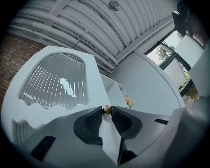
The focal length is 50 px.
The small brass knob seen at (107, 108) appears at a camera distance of 0.104m.
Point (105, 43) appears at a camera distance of 1.065m.
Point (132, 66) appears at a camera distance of 1.133m.
